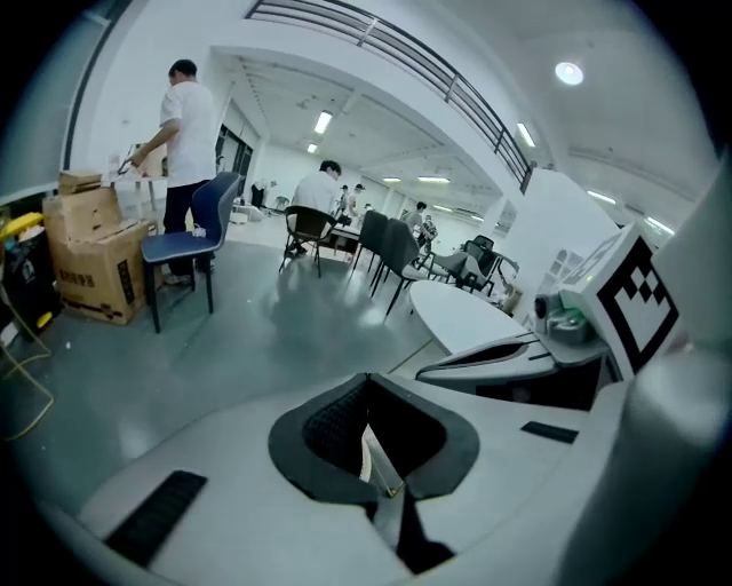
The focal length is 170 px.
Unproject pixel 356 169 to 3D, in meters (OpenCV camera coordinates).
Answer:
(-0.333, -3.794, 4.919)

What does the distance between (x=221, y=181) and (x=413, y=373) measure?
171.7 centimetres

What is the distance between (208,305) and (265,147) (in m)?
6.038

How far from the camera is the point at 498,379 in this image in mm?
84

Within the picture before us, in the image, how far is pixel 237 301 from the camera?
1085mm

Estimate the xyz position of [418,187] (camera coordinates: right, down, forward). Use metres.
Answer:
(1.689, -3.318, 5.092)

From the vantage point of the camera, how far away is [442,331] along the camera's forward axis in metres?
0.285

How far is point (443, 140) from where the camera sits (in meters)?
2.476

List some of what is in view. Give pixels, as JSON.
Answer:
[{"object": "table", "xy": [469, 315]}]

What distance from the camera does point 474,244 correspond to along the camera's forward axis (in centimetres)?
249.4

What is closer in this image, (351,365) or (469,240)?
(351,365)

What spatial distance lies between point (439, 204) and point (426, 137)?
266.3 cm

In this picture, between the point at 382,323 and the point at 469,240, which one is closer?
the point at 382,323

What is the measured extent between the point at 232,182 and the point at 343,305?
1.229 meters

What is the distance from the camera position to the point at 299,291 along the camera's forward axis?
4.926 ft

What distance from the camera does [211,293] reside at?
0.837m

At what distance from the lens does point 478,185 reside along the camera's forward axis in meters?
3.813

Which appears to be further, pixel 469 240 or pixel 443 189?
pixel 443 189
